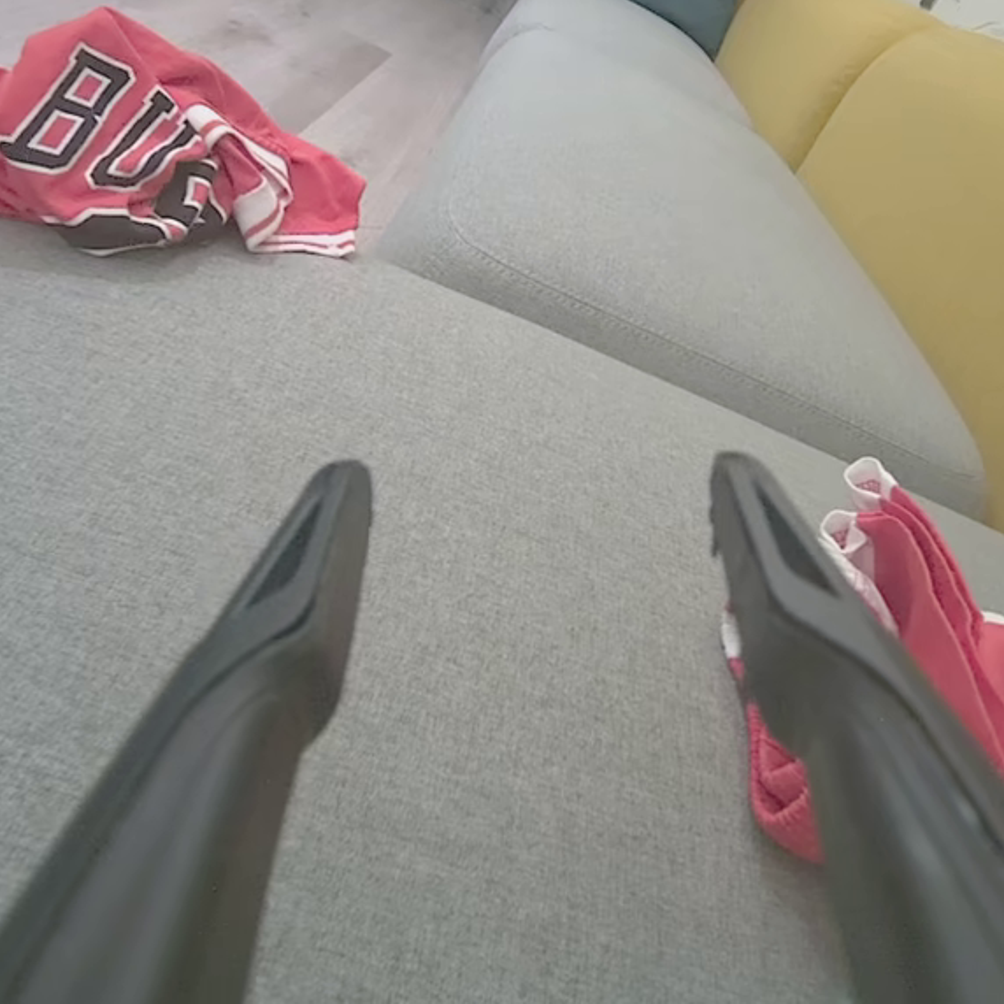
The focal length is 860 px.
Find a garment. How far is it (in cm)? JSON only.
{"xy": [104, 141], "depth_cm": 34.7}
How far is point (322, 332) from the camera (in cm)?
37.0
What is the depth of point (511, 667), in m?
0.26
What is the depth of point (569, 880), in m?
0.22
